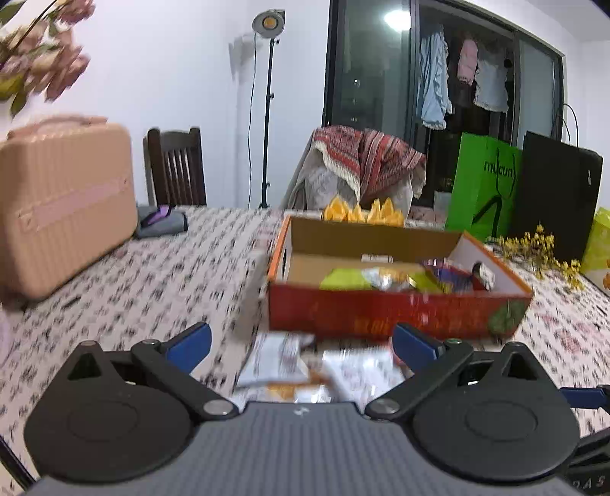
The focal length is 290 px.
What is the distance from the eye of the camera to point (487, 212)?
0.598m

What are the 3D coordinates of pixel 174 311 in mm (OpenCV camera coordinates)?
(-157, 70, 319)

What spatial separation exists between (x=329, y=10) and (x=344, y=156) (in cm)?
133.8

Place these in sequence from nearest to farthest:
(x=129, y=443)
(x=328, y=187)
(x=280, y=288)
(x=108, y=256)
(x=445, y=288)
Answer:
(x=129, y=443), (x=280, y=288), (x=445, y=288), (x=108, y=256), (x=328, y=187)

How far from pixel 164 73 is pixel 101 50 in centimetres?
35.8

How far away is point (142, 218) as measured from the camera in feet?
1.749

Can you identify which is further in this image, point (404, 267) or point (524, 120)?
point (524, 120)

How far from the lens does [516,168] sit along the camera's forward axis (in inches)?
21.96

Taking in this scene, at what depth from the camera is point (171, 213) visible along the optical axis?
0.640 metres

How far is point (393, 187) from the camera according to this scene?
1.258 metres

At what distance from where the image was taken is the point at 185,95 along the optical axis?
96.4 cm

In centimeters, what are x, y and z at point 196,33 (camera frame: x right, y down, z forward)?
(-45.8, -95.0, 88.9)

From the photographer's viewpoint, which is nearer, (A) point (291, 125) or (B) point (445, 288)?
(B) point (445, 288)

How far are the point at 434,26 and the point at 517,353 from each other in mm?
3058

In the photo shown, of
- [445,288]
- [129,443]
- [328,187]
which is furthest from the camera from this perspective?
[328,187]

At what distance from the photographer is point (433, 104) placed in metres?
2.165

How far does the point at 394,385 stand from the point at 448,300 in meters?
0.117

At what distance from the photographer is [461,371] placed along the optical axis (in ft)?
0.254

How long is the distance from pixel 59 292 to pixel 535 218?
3.317ft

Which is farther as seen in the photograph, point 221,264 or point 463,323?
point 221,264

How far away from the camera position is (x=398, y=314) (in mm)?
276

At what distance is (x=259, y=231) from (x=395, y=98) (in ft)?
5.980

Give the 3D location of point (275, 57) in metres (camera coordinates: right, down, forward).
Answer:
(-0.176, -1.252, 1.502)
